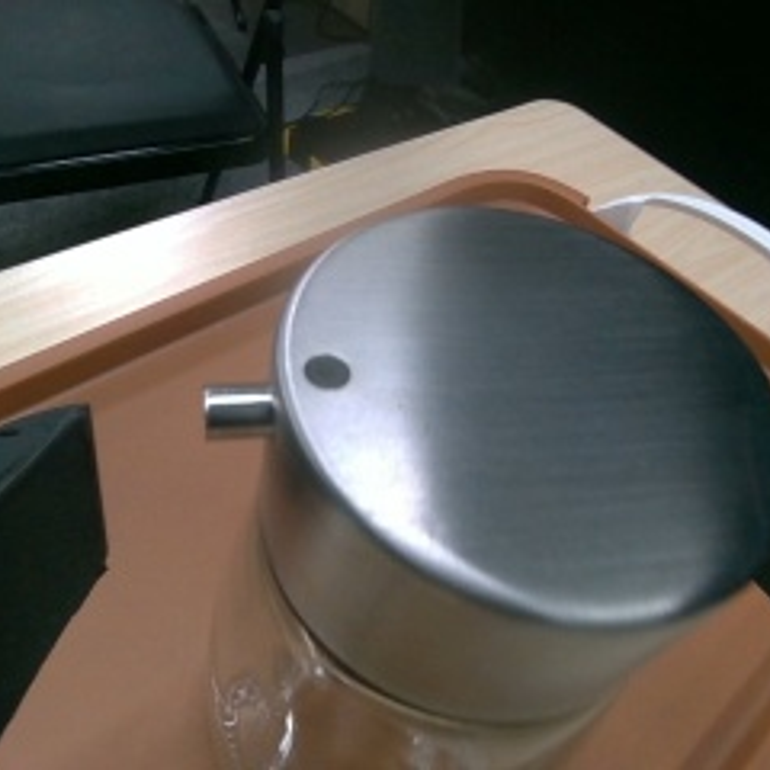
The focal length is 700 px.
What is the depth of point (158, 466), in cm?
17.3
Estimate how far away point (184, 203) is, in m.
1.34
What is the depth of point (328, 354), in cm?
6.1
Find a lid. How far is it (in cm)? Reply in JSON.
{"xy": [527, 470], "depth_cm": 5.8}
